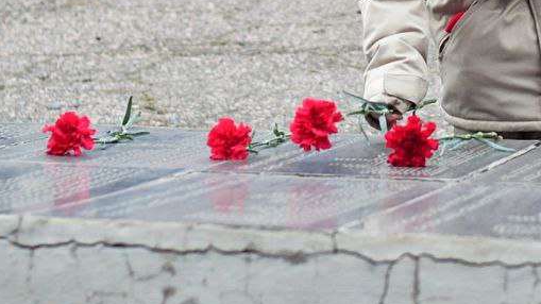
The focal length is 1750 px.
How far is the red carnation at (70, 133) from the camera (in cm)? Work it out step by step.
Endpoints: (44, 132), (96, 132)
Real span ≈ 10.5 cm
Span in the image = 96 − 44 = 52 px
Distance from the camera = focal length × real span / span in the image = 1750 × 10.5 / 52 = 353.4 cm
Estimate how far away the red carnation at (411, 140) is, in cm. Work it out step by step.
Endpoints: (385, 140), (439, 141)
Real span ≈ 10.5 cm
Span in the image = √((439 − 385)² + (141 − 140)²) = 54 px
Distance from the camera = focal length × real span / span in the image = 1750 × 10.5 / 54 = 340.3 cm
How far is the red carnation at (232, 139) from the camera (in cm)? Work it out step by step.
Endpoints: (206, 139), (252, 139)
Real span ≈ 9.2 cm
Span in the image = 252 − 206 = 46 px
Distance from the camera = focal length × real span / span in the image = 1750 × 9.2 / 46 = 350.0 cm
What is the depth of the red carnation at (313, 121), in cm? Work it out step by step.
Endpoints: (291, 121), (341, 121)
Real span ≈ 10.1 cm
Span in the image = 341 − 291 = 50 px
Distance from the camera = focal length × real span / span in the image = 1750 × 10.1 / 50 = 353.5 cm
